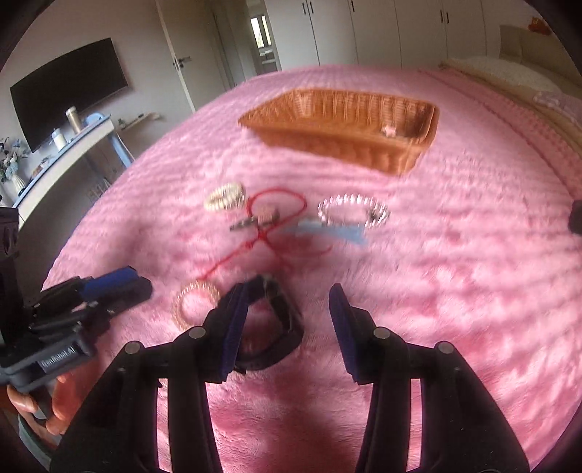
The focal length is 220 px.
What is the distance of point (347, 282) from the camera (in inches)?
6.63

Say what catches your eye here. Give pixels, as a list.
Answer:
- black strap (280, 328)

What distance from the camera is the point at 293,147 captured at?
0.322m

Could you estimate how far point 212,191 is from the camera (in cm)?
29.2

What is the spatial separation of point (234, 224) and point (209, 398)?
17.3 centimetres

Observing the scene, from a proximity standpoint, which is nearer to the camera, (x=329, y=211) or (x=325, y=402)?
(x=325, y=402)

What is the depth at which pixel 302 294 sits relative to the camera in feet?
0.556

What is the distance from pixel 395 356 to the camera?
6.5 centimetres

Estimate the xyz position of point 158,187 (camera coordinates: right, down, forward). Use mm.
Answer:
(-233, -86, 341)

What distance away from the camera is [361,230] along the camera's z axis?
0.660ft

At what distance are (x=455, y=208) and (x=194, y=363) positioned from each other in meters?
0.262

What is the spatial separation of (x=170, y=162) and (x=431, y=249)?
48.0 cm

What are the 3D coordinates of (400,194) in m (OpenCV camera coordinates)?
(0.122, -0.047, 0.225)

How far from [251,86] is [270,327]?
1.077 meters

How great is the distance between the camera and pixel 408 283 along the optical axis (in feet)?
0.509

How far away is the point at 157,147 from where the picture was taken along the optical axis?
0.533 m

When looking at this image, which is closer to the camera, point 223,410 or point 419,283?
point 223,410

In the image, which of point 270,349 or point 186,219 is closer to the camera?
point 270,349
